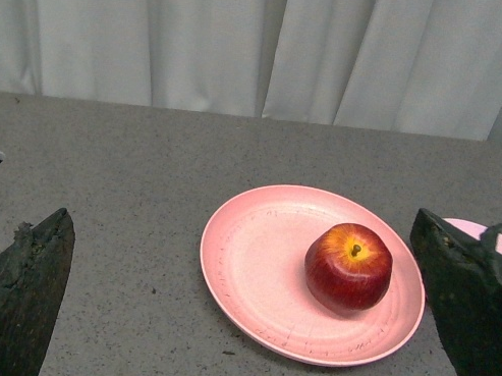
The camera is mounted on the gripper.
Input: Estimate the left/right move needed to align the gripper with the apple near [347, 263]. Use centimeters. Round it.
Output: 12 right
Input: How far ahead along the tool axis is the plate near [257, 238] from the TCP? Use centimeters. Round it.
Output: 28
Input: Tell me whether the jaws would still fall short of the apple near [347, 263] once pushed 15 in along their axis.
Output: no
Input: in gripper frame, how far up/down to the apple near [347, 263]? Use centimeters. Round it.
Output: 21 down
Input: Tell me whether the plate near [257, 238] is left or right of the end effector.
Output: right
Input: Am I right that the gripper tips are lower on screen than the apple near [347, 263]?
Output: no
